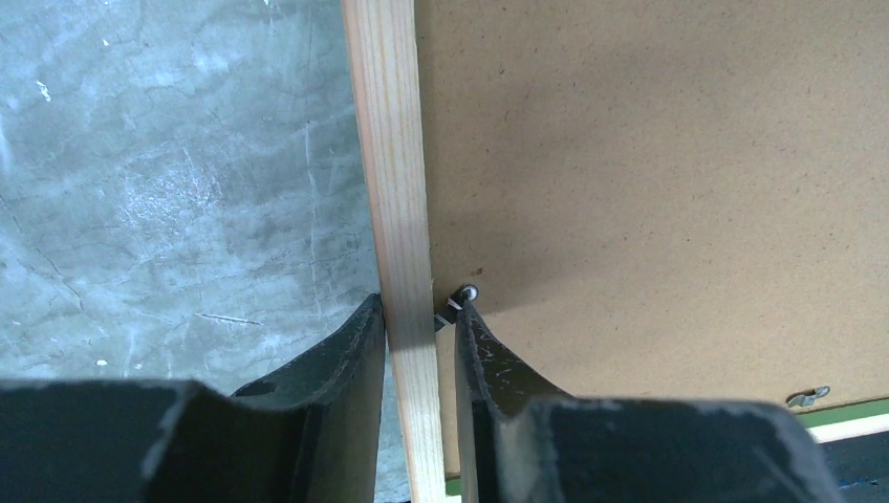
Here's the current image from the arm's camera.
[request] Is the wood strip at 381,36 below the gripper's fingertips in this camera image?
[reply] No.
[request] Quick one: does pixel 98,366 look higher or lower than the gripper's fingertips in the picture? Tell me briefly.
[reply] In the picture, pixel 98,366 appears lower than the gripper's fingertips.
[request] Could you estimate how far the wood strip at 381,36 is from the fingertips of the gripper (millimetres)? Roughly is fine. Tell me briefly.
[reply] Looks like 83 mm.
